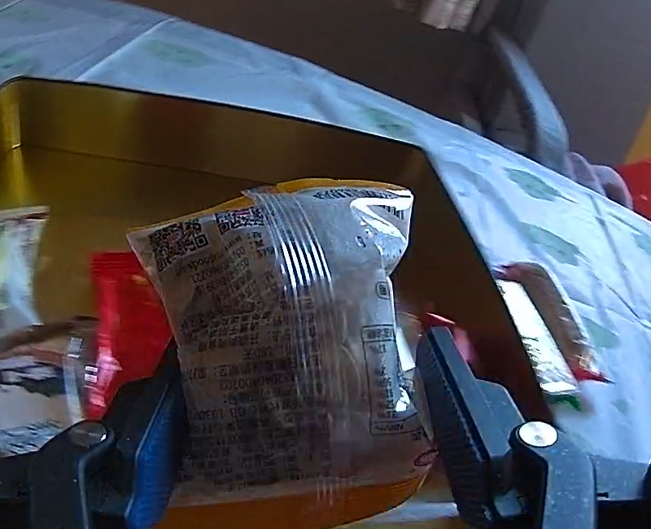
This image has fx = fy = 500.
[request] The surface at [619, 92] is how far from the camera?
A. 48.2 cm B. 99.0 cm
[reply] B
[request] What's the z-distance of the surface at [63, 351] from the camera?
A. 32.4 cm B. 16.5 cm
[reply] B
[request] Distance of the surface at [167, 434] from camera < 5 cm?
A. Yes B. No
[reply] B
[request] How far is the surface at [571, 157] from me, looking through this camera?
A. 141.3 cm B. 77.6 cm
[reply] B
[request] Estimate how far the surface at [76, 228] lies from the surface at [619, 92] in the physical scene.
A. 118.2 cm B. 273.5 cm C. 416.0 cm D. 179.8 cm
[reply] A
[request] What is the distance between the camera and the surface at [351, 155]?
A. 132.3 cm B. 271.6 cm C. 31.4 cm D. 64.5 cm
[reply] C
